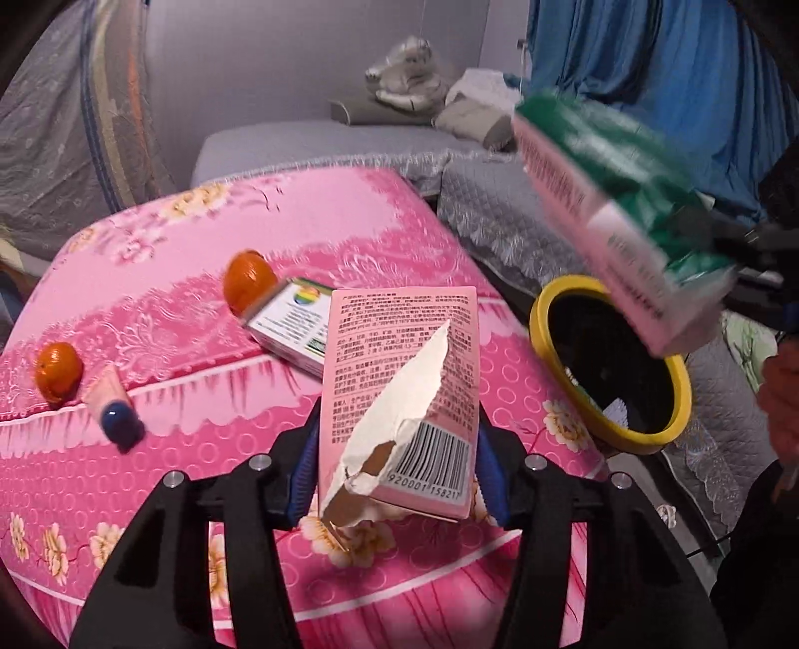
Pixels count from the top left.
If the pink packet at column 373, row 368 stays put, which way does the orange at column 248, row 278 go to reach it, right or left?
right
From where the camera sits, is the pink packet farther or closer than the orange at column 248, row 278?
closer
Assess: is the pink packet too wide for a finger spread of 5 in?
no
